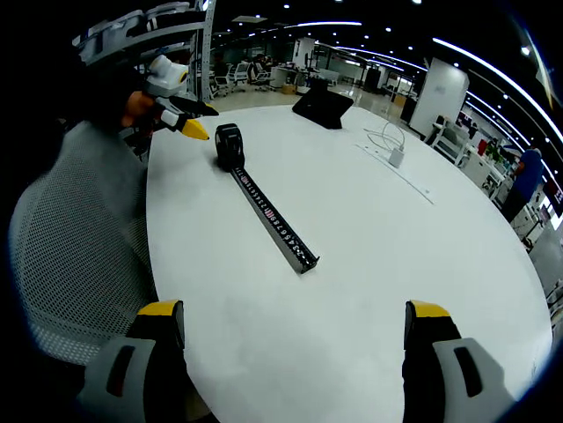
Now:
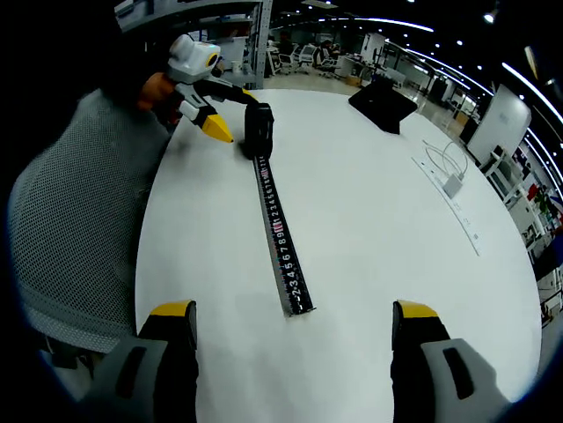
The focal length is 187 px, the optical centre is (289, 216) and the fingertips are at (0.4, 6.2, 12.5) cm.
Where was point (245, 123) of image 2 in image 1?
[216, 143]
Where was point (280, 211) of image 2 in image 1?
[267, 203]
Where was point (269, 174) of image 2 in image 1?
[249, 179]
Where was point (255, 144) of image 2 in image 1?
[229, 159]
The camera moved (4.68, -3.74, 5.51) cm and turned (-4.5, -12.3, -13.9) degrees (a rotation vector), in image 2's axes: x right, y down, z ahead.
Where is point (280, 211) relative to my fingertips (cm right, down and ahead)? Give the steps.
In image 1: (267, 203)
Lens distortion: small
With the camera's turn undone = (267, 203) rotated by (4.5, 12.3, 13.9) degrees = (313, 188)
Shift in x = 313 − 280 = 33 px
Pixels from centre = 313 − 289 = 24 px
Depth = (focal length × move right − pixels from centre × move ahead) / shift = (187 × 4.68 − 24 × 5.51) / 33 = (875.16 − 132.24) / 33 = 742.92 / 33 = 22.5 cm
Right of the camera = (x − centre x) × depth / focal length = (280 − 289) × 22.5 / 187 = -1.1 cm
Down from the camera = (y − centre y) × depth / focal length = (211 − 216) × 22.5 / 187 = -0.6 cm
From the fingertips = (right, down, depth) − fingertips = (-1.1, -0.6, 22.5) − (0.4, 6.2, 12.5) = (-1.5, -6.8, 10.0) cm
Would the fingertips close on that exact spot? no
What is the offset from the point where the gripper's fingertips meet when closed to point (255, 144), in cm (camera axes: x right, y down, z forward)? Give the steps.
In image 1: (229, 159)
Lens distortion: small
With the camera's turn undone = (229, 159) rotated by (4.5, 12.3, 13.9) degrees = (286, 137)
Shift in x = 286 − 255 = 31 px
Pixels from centre = 286 − 289 = -3 px
Depth = (focal length × move right − pixels from centre × move ahead) / shift = (187 × 4.68 − (-3) × 5.51) / 31 = (875.16 − (-16.53)) / 31 = 891.69 / 31 = 28.8 cm
Right of the camera ≈ -5.5 cm
Down from the camera ≈ -11.9 cm
From the fingertips = (right, down, depth) − fingertips = (-5.5, -11.9, 28.8) − (0.4, 6.2, 12.5) = (-5.9, -18.1, 16.3) cm
Would the fingertips close on that exact spot? no
